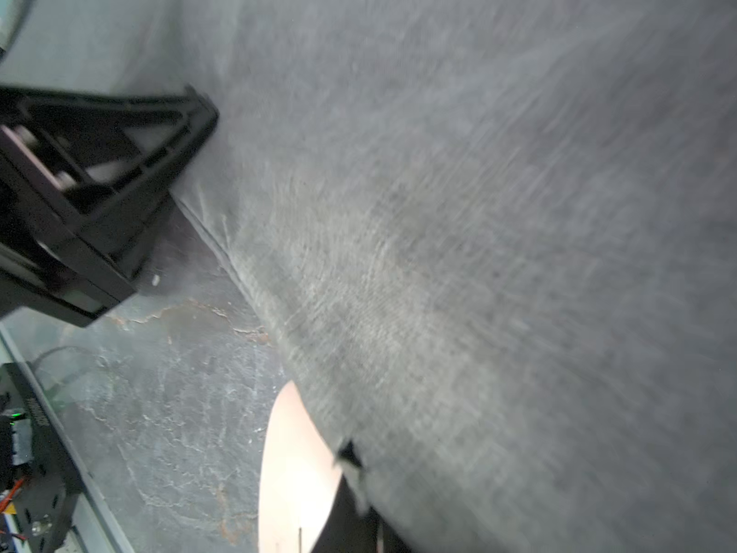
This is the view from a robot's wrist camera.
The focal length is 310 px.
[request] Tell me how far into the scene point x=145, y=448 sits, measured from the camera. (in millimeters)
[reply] 222 mm
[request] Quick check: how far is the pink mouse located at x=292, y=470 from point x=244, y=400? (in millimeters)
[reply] 63 mm
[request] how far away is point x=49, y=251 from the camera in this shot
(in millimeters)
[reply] 115 mm
